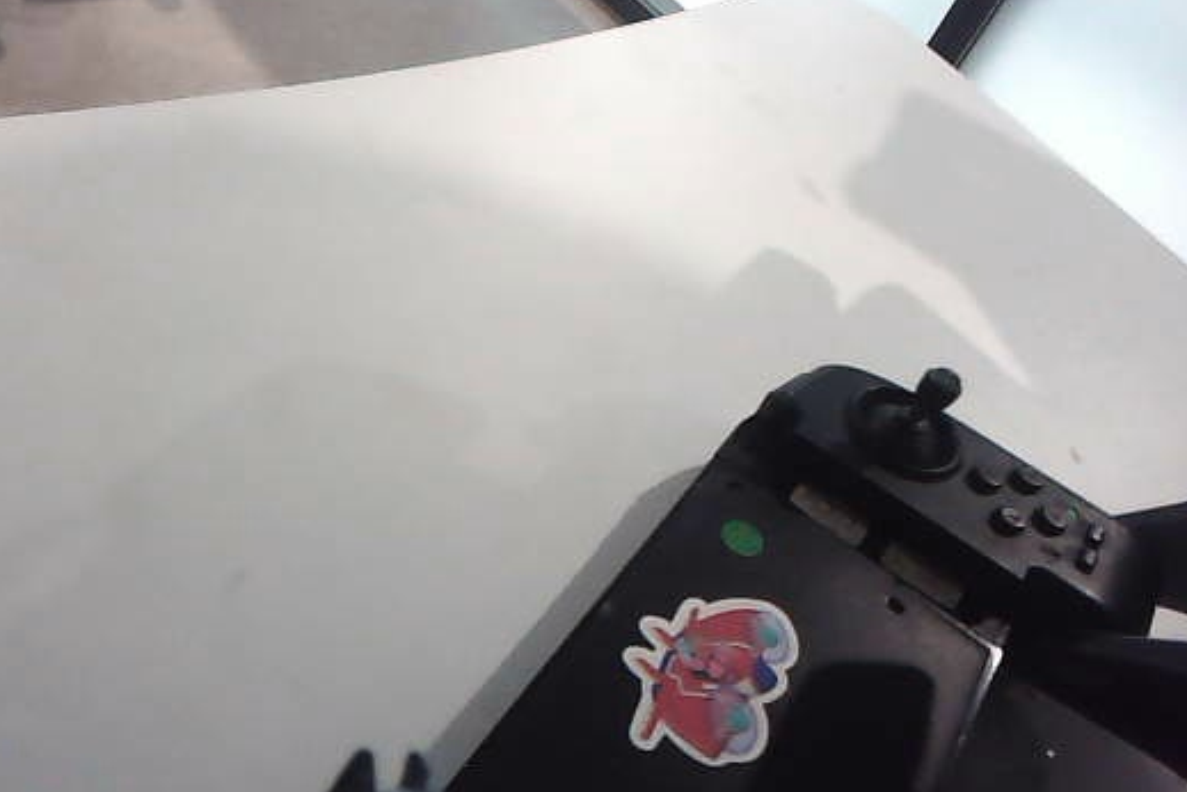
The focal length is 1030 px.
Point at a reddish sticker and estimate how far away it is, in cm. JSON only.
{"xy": [721, 660], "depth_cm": 23.3}
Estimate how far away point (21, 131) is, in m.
0.31
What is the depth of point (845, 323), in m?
0.36
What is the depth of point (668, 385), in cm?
32.1
